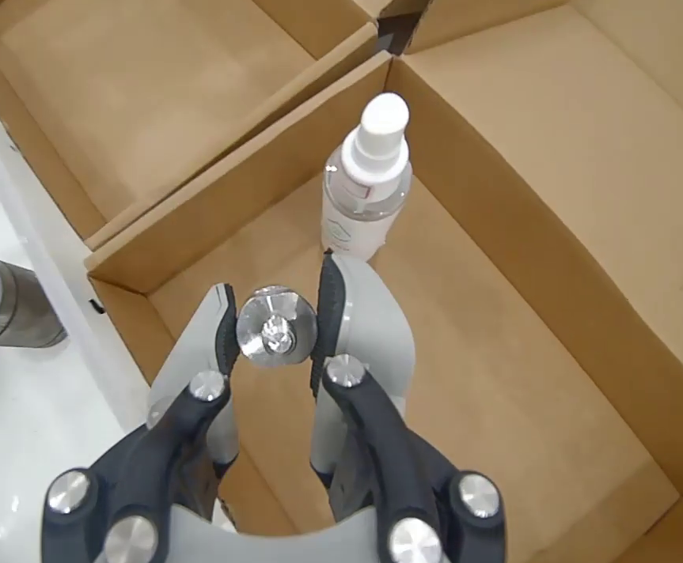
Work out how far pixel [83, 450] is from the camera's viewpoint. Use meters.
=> 0.231m.
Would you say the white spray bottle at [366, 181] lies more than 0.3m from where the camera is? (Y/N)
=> N.
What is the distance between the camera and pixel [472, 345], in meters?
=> 0.255m.
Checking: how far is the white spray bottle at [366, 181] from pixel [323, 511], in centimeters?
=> 19.9cm.
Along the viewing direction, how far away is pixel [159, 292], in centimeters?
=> 25.1cm.
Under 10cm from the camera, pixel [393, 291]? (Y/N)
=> N.
